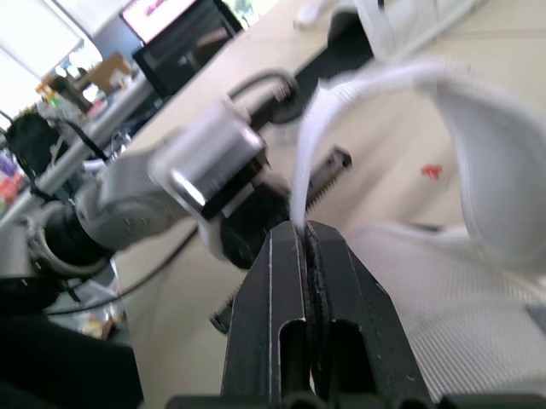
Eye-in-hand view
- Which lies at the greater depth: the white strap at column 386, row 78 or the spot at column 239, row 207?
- That's the spot at column 239, row 207.
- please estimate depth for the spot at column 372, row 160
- About 25.6 cm from the camera.
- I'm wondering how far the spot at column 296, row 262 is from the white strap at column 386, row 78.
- Somewhere around 5.0 cm.
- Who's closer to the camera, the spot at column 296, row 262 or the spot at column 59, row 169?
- The spot at column 296, row 262 is closest.
